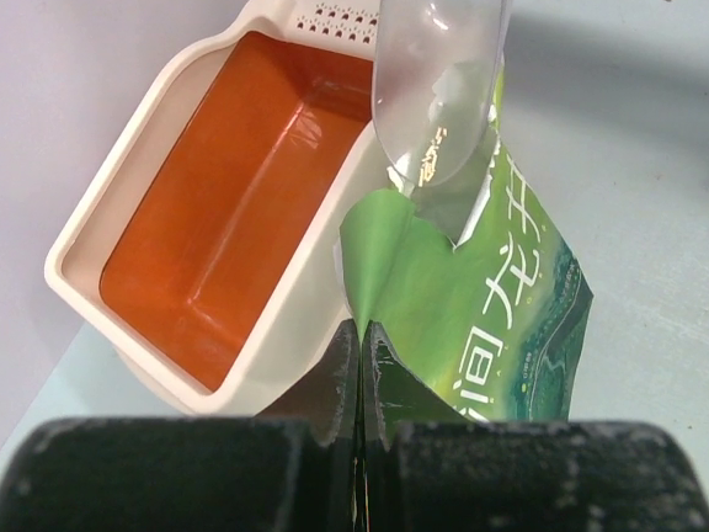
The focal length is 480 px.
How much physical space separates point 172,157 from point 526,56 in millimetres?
364

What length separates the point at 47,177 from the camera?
19.94 inches

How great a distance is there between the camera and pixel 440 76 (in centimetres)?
19.8

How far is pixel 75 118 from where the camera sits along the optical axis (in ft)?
1.643

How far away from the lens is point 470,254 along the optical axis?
7.76 inches

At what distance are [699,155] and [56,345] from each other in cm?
71.5

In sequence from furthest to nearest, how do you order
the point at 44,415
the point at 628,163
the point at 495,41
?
the point at 44,415 → the point at 628,163 → the point at 495,41

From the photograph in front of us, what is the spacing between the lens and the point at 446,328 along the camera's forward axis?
188 mm

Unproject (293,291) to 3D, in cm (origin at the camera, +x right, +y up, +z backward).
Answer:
(-3.9, -1.6, -31.3)

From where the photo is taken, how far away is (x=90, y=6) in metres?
0.463

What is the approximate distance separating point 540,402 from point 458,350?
11.3 cm

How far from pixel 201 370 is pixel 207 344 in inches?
3.33

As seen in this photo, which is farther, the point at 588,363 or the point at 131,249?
the point at 131,249

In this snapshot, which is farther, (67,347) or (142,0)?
(67,347)

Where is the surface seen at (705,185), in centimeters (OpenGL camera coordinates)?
(28.1, 6.4, -37.2)

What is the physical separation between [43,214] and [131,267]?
0.127m

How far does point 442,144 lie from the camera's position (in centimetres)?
19.7

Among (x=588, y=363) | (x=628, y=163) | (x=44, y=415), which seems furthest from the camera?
(x=44, y=415)

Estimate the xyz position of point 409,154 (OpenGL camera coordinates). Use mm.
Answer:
(23, 46, -199)

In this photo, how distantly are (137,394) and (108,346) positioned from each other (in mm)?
81

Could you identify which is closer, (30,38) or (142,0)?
(30,38)

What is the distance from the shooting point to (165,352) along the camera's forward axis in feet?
1.351

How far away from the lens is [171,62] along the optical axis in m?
0.426
